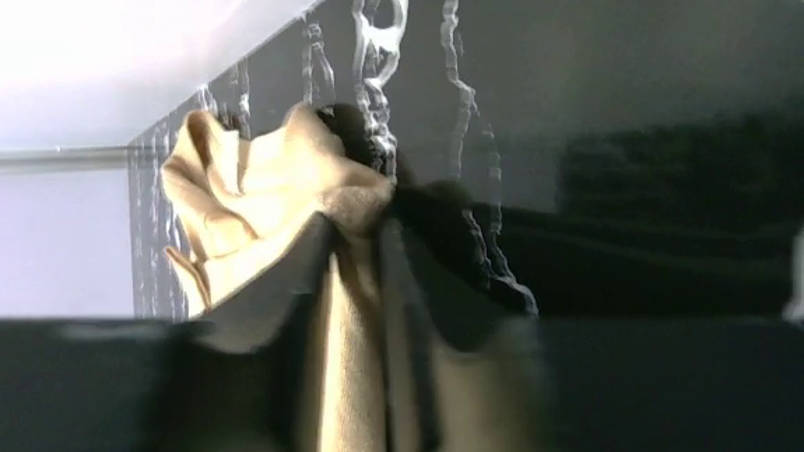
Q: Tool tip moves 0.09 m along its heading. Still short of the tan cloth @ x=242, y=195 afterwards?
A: No.
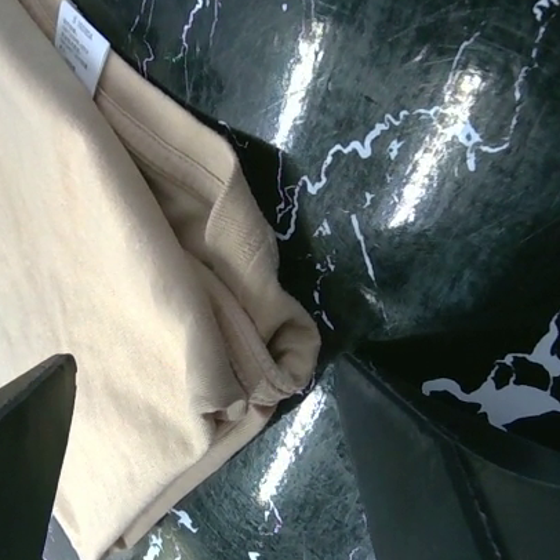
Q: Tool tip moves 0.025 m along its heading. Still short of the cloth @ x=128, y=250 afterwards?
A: Yes.
